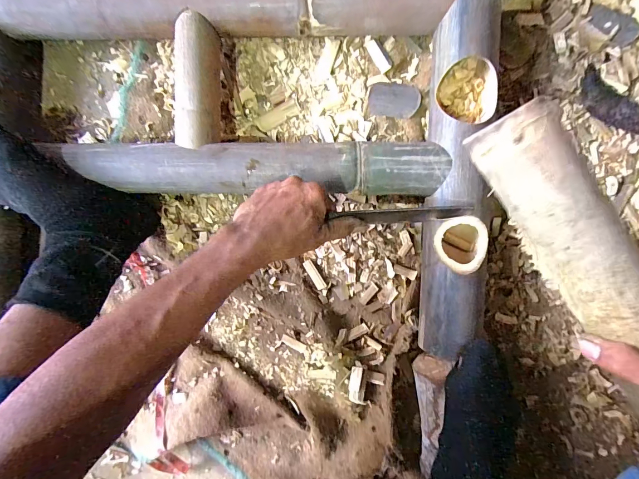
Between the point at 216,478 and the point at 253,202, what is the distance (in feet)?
1.408

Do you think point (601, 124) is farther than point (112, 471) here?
No

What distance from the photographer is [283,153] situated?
0.417 metres

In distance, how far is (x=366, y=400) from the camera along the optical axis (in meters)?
0.486

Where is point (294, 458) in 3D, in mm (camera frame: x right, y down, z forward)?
(-36, 320, 491)

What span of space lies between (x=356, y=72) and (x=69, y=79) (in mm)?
418

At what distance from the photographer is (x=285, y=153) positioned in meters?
0.417

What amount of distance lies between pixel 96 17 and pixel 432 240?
1.652 feet

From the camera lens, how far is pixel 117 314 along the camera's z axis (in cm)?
27.3

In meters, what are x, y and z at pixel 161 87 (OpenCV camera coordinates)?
(-0.225, -0.217, 0.484)

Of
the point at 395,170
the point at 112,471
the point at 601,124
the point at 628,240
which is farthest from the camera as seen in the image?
the point at 112,471

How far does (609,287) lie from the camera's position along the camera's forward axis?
0.831 feet

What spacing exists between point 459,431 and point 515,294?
0.659 feet

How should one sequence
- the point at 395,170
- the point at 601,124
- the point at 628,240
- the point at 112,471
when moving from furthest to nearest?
the point at 112,471, the point at 601,124, the point at 395,170, the point at 628,240

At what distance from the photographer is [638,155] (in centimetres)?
44.8

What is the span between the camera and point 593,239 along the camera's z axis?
0.249 meters

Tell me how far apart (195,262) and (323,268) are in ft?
0.712

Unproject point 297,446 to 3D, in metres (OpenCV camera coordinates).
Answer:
(-0.032, 0.302, 0.491)

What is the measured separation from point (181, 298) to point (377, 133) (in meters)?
0.337

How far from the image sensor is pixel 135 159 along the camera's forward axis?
42.9 centimetres

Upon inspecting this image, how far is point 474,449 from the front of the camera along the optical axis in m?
0.377

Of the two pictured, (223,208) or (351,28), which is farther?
(223,208)

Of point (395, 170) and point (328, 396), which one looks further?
point (328, 396)
